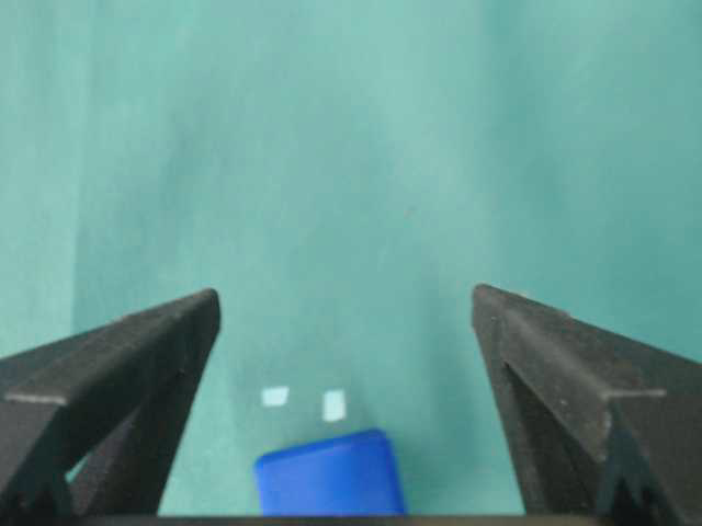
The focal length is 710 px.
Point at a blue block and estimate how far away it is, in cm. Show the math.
Position in the image: (326, 476)
Endpoints: (258, 492), (399, 469)
Apparent span = √((399 - 258)² + (492 - 469)²) = 143 px
True span ≈ 4.5 cm
Depth = focal length · true span / apparent span = 710 · 4.5 / 143 = 22.3 cm
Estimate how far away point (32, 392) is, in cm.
8.9
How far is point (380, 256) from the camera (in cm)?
25.6
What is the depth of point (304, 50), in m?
0.266
